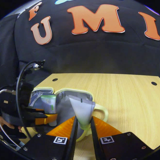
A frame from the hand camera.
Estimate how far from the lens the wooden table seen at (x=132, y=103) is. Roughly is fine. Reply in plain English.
31cm, roughly.

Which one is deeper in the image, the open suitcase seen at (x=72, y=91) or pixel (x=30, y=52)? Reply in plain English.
Pixel (x=30, y=52), I'd say.

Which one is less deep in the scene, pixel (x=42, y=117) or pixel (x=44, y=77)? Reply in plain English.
That would be pixel (x=42, y=117).

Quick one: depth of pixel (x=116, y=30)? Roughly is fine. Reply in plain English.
34cm, roughly.

